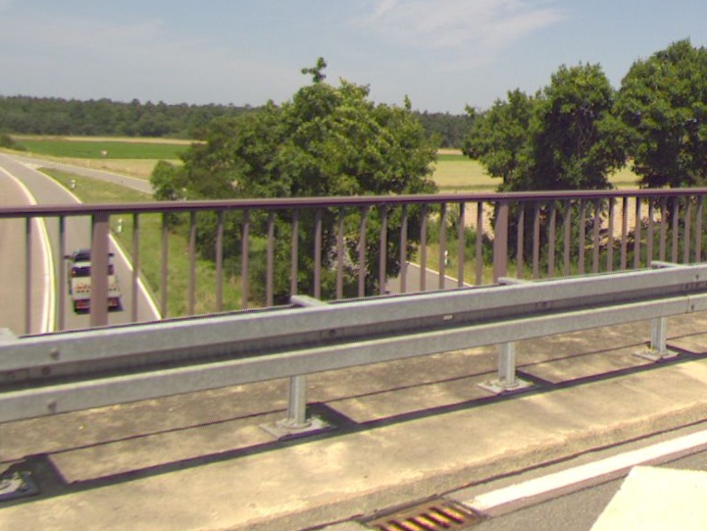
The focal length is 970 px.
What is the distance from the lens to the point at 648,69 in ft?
159

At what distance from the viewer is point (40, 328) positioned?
135ft

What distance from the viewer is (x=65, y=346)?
37.8 meters

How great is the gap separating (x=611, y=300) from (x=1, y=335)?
2593cm

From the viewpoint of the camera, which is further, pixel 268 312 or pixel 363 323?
pixel 268 312

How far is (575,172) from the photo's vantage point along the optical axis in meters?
53.4

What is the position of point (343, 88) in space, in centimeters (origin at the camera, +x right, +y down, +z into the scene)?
(-37, -651, 3795)

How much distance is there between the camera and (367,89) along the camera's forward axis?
39.4 meters

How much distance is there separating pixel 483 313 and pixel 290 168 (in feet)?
33.3

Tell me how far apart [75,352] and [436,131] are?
1437cm

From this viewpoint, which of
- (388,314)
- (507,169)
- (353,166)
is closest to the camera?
(353,166)

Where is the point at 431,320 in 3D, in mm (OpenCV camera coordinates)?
(3283, 2212, 41333)

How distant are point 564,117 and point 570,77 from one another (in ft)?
7.14

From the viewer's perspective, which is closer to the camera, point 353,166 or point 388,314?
point 353,166

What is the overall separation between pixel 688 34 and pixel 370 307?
25719mm

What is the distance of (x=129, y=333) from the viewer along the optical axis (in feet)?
130

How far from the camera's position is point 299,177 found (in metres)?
38.0

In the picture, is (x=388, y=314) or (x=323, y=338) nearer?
(x=323, y=338)

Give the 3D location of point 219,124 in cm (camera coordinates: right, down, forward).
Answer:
(-718, -751, 5550)

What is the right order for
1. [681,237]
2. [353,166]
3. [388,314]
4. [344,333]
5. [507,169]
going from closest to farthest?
[681,237] → [353,166] → [344,333] → [388,314] → [507,169]

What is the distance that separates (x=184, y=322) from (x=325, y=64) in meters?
11.0

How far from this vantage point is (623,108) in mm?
49407

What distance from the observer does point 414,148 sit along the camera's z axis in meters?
33.9
